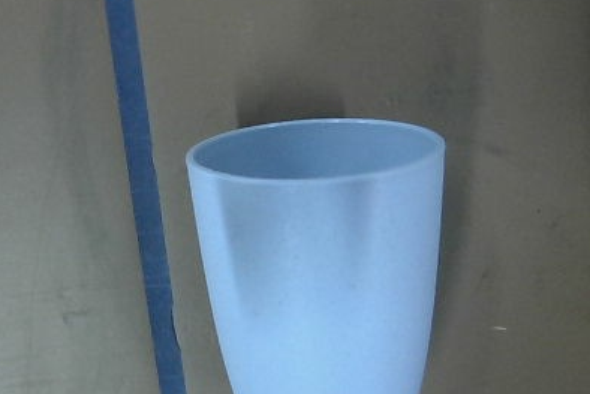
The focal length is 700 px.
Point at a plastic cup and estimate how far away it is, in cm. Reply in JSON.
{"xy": [319, 211], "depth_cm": 18.4}
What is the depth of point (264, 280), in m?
0.197
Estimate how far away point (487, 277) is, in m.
0.268
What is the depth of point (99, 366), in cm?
27.0
